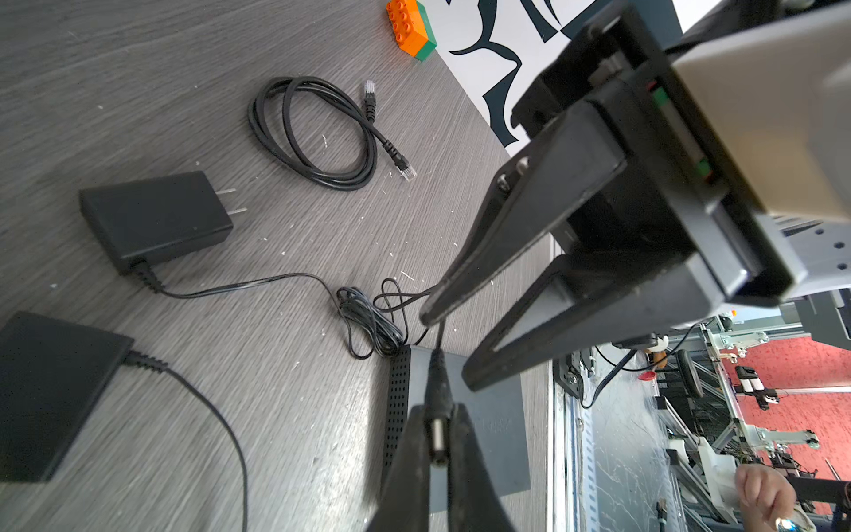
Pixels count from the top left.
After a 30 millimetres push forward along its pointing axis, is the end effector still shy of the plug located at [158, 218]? yes
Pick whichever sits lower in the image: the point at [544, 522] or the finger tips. the point at [544, 522]
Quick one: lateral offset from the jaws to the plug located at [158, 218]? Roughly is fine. left 135 millimetres
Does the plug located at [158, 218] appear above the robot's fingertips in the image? yes
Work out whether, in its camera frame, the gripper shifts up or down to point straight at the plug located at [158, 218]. up
